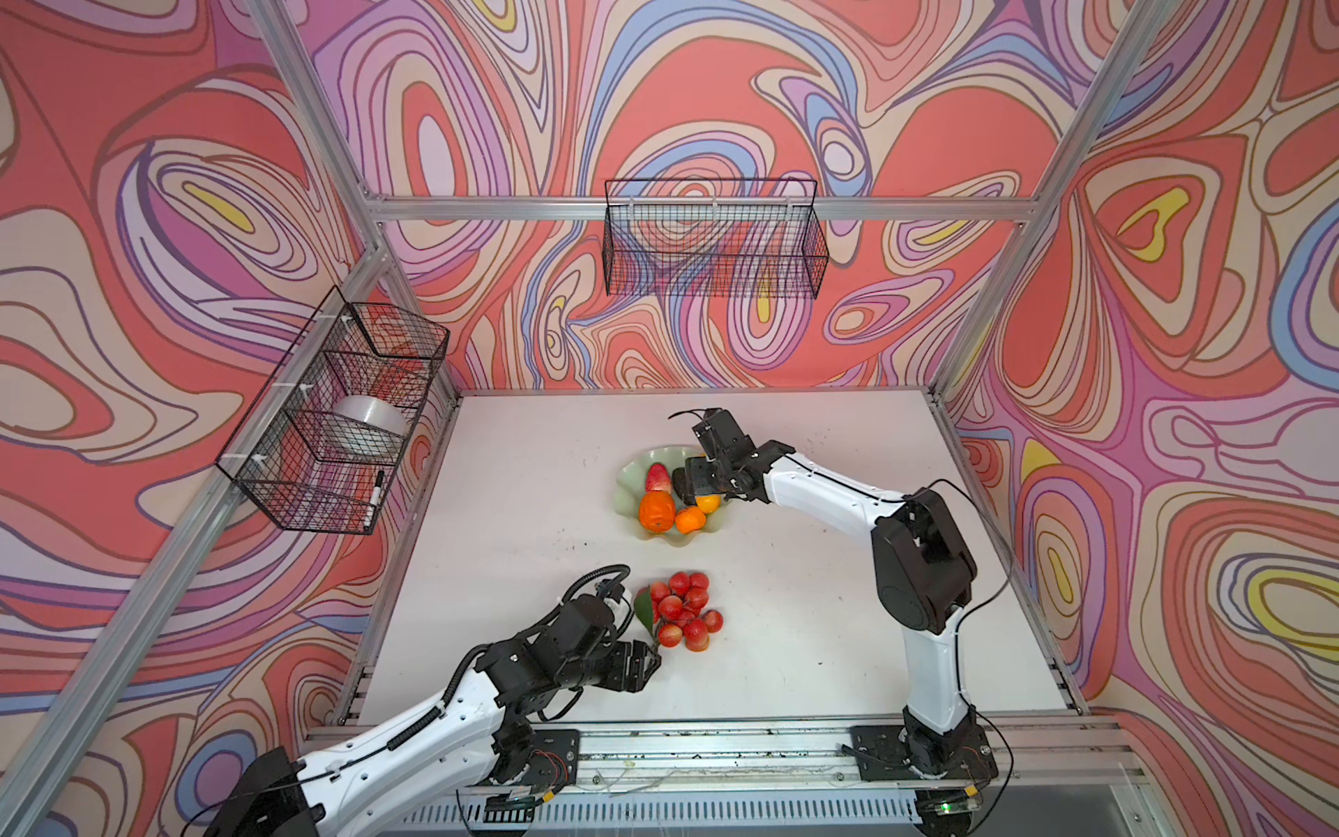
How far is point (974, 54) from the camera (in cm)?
77.8
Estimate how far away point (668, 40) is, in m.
0.762
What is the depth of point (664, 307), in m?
1.112
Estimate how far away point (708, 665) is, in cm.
84.1
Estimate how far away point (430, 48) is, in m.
0.760
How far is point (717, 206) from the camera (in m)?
0.899
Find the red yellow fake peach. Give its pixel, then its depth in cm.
(657, 478), 101.9 cm
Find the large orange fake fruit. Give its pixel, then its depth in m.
(657, 508), 0.960 m
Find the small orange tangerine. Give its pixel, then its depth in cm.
(687, 518), 95.7 cm
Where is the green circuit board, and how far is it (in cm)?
(501, 807), 72.1 cm
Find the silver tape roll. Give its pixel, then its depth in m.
(362, 417), 0.758 m
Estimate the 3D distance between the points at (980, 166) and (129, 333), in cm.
121.3
